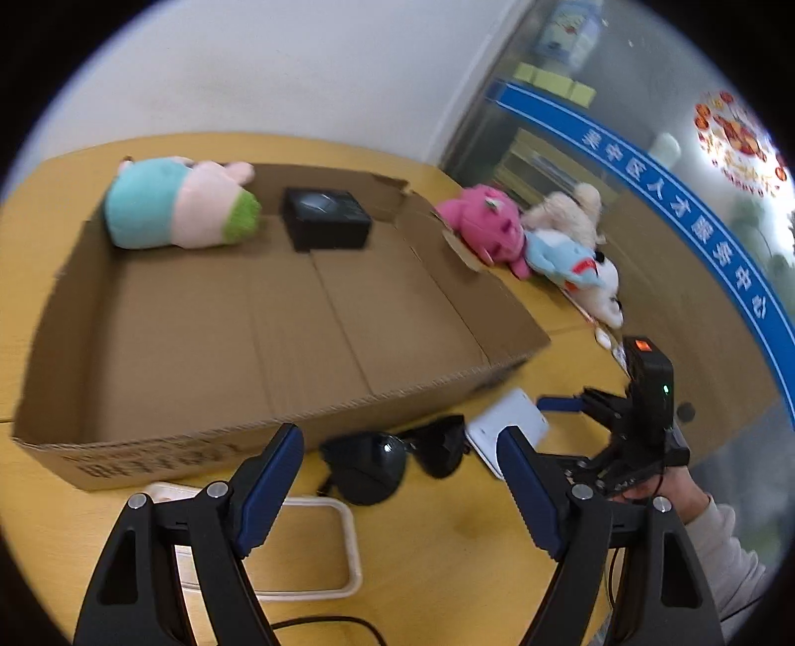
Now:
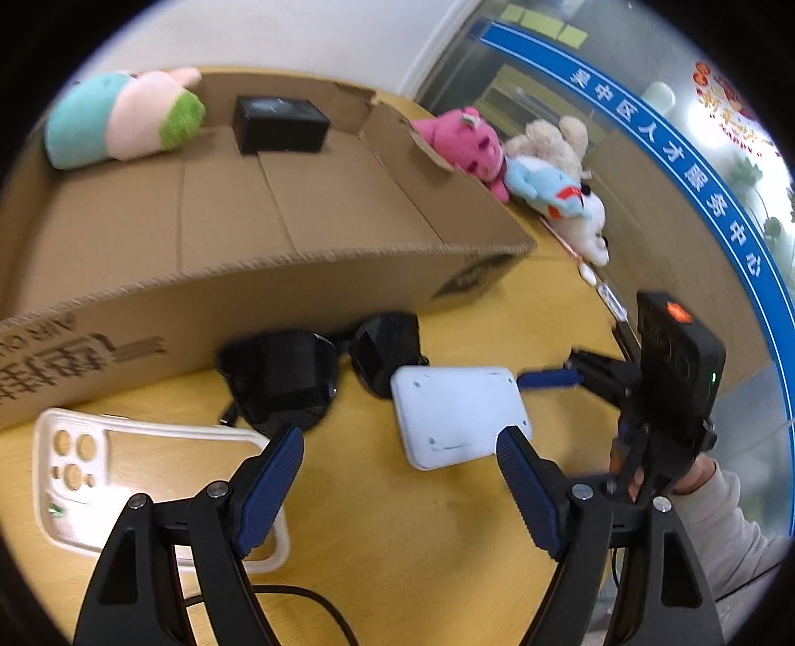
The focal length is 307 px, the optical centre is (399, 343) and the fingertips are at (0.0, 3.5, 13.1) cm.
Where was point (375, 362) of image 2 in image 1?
[432, 450]
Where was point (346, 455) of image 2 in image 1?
[408, 516]
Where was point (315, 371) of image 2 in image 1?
[392, 462]
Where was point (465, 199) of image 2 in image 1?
[491, 298]
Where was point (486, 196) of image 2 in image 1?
[508, 296]
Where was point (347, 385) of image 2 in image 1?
[410, 466]
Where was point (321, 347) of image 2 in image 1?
[395, 444]
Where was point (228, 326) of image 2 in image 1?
[329, 434]
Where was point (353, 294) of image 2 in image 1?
[412, 405]
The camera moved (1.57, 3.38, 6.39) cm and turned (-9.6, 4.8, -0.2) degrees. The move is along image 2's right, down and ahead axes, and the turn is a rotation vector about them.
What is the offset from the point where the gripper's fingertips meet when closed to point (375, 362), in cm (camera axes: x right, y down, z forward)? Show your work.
Same point in image 1: (432, 450)
Lens distortion: too large to triangulate
Depth by eye ≈ 19.6 cm
Right of the camera = (x - centre x) * depth / focal length = (375 - 399) * 19.6 / 307 = -1.5 cm
Down from the camera = (y - centre y) * depth / focal length = (362 - 343) * 19.6 / 307 = 1.2 cm
From the fingertips = (right, down, depth) - fingertips = (-1.5, 1.2, 19.6) - (0.0, 3.5, 13.1) = (-1.5, -2.3, 6.5) cm
Between the fingers? no
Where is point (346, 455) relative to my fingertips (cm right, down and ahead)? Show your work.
Same point in image 1: (408, 516)
Lens distortion: too large to triangulate
Depth by eye ≈ 17.5 cm
Right of the camera ≈ -3.2 cm
Down from the camera ≈ 6.8 cm
From the fingertips = (right, down, depth) - fingertips = (-3.2, 6.8, 17.5) - (0.0, 3.5, 13.1) = (-3.2, 3.3, 4.4) cm
Between the fingers? no
